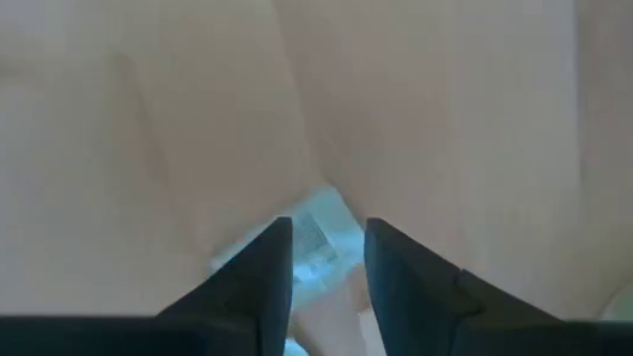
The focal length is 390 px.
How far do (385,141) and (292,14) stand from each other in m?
0.050

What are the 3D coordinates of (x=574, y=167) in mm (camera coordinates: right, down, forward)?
(95, -4, 148)

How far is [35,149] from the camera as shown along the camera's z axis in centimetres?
11.2

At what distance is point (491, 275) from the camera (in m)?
0.156

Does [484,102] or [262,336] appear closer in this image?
[262,336]

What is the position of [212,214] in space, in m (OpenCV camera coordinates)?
(-0.035, 0.012, 0.128)

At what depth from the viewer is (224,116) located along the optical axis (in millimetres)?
119

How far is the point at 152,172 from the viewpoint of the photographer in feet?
0.395

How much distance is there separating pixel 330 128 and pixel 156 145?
0.055 meters

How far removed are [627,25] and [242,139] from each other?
133mm

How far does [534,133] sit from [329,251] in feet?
0.272

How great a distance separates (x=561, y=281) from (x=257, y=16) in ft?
0.510

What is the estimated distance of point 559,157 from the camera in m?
0.145

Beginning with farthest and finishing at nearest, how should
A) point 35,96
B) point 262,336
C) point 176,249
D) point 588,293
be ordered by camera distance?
point 588,293, point 176,249, point 35,96, point 262,336

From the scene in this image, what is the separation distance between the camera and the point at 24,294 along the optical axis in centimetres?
12.5

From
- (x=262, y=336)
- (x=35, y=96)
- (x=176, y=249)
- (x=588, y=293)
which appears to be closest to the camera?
(x=262, y=336)

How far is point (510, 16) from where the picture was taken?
12.5 cm

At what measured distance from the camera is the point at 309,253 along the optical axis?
13.7cm

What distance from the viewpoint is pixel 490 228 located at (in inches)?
5.87

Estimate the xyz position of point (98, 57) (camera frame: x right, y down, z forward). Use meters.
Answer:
(-0.063, -0.035, 0.108)

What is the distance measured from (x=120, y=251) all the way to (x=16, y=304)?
0.041 metres

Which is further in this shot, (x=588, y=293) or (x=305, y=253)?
(x=588, y=293)

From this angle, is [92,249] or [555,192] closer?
[92,249]
